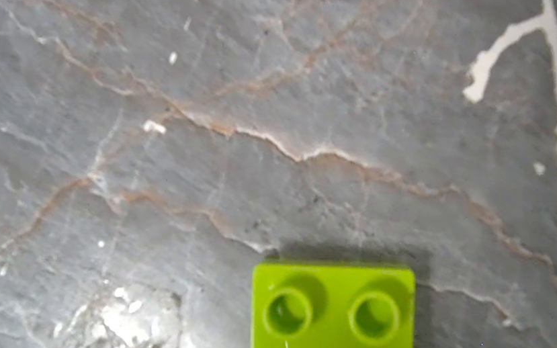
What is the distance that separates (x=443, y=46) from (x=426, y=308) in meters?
0.052

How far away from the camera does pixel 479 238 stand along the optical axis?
0.293 feet

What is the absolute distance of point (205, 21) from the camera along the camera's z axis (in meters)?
0.102

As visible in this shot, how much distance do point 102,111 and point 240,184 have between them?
0.111ft

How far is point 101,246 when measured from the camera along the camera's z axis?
10.4cm

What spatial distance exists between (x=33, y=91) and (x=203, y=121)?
0.038 m

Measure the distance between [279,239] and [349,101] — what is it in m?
0.031

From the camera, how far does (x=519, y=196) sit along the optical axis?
89 mm

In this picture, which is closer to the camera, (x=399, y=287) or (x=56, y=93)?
(x=399, y=287)

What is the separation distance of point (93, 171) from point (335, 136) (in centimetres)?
5.3

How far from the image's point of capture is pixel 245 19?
101 millimetres

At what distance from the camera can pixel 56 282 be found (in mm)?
105

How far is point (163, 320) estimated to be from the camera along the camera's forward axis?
0.328 ft

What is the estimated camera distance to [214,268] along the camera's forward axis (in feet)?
0.324

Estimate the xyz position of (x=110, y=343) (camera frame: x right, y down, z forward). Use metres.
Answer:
(-0.036, 0.036, 0.102)

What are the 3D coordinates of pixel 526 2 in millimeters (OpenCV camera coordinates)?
(51, -33, 91)

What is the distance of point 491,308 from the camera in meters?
0.088

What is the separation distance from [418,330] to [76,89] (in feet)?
0.291

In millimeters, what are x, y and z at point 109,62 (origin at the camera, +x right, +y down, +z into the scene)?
(-36, -22, 106)

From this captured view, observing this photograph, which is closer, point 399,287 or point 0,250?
point 399,287

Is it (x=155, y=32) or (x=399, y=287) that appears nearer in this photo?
(x=399, y=287)
